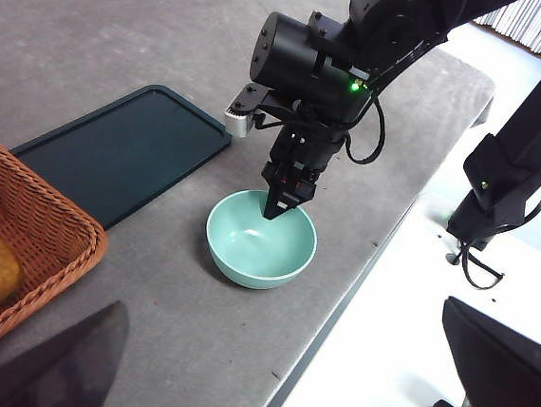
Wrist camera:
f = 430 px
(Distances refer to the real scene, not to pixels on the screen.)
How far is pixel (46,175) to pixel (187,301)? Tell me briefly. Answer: It's about 9.2in.
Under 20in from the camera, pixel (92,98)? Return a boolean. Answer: false
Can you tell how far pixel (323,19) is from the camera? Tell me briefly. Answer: Roughly 14.3in from the viewpoint.
